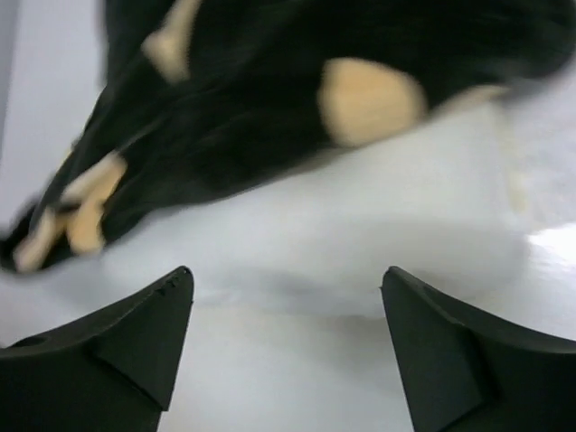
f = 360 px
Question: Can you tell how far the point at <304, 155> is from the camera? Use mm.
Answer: Depth: 227 millimeters.

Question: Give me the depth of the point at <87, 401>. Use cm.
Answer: About 7.1 centimeters from the camera.

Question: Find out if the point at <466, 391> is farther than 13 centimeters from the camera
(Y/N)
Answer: N

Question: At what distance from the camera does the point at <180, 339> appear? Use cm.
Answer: Roughly 12.8 centimeters.

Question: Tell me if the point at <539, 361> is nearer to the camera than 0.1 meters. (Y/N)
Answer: Y

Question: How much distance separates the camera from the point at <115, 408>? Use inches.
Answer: Somewhere near 3.3 inches.

